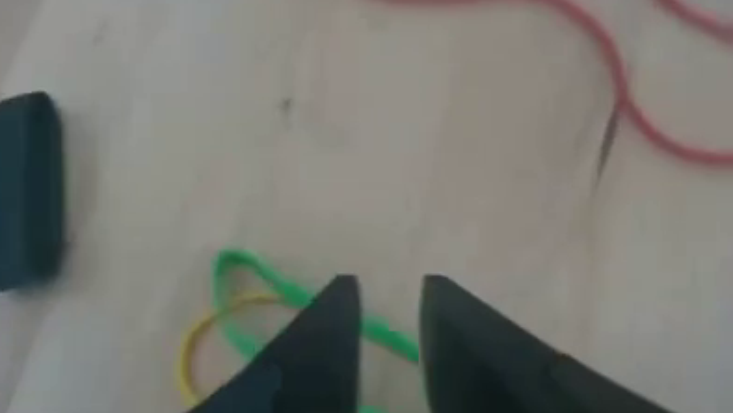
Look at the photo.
Determine the distance from pixel [227, 186] to the black block near [13, 190]. [cm] Reply in plain English.
Pixel [227, 186] and the black block near [13, 190] are 5.7 centimeters apart.
The black block near [13, 190] is how far from the camera? [cm] Reply in plain English.
The estimated depth of the black block near [13, 190] from the camera is 15.5 centimeters.
Between pixel [399, 382] and pixel [227, 186], which is nearer the lens? Reply in plain English.
For pixel [227, 186] versus pixel [399, 382], closer to the camera is pixel [399, 382].
Need depth of pixel [32, 177] from the camera. [cm] Reply in plain English.
Seen from the camera, pixel [32, 177] lies at a depth of 15.8 centimeters.
What's the z-distance of pixel [129, 75] from the camera? [cm] Reply in plain English.
In camera coordinates, pixel [129, 75] has a depth of 18.4 centimeters.
Please report the distance between the lens and pixel [146, 395]. [cm] Reply in plain English.
Pixel [146, 395] has a depth from the camera of 15.0 centimeters.
